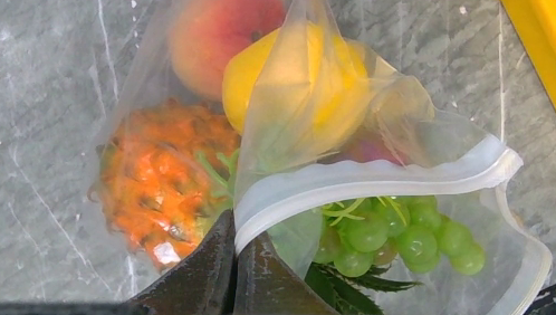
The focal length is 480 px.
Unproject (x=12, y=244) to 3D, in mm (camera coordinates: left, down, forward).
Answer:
(192, 63, 341)

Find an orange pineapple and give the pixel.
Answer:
(153,179)

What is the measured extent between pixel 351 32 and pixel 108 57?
174mm

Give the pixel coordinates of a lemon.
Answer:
(294,84)

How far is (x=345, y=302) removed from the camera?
22.4 cm

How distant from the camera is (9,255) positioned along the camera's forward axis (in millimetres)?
341

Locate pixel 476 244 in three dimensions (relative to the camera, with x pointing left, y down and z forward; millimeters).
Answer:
(-92, 40, 225)

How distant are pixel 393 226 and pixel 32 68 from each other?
10.54 inches

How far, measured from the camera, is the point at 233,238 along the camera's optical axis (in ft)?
0.389

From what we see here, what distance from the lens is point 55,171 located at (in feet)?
1.115

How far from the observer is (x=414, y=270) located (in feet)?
0.749

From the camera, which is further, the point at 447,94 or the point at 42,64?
the point at 447,94

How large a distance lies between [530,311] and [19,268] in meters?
0.389

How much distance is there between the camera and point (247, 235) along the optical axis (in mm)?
119

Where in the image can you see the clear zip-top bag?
[473,268]

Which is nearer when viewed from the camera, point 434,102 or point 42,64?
point 42,64

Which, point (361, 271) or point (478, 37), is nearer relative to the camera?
point (361, 271)

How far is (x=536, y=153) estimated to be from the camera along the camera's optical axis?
1.213ft

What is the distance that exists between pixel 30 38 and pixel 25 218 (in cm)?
12.8

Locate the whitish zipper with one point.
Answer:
(373, 182)

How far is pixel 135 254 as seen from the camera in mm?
345
